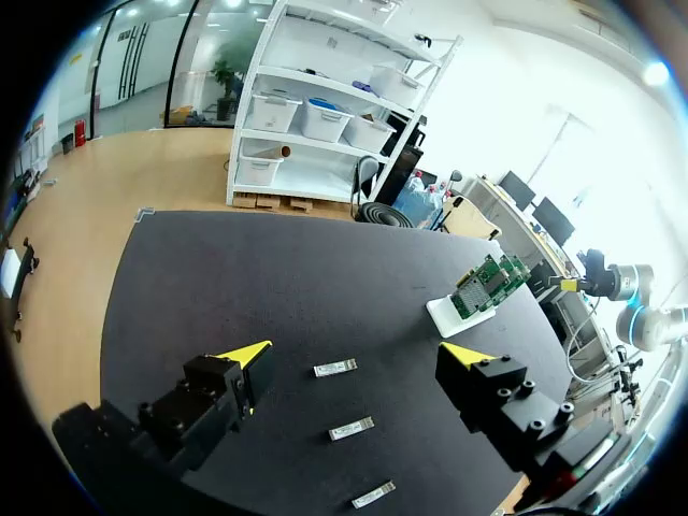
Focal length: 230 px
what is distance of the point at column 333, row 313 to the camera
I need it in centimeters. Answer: ~32 cm
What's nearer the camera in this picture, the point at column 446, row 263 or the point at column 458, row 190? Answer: The point at column 446, row 263
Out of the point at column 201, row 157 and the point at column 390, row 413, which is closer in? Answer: The point at column 390, row 413
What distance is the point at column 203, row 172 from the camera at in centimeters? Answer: ~150 cm
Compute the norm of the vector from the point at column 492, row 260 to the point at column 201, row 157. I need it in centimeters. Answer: ~236 cm
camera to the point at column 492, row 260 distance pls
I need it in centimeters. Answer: ~33 cm
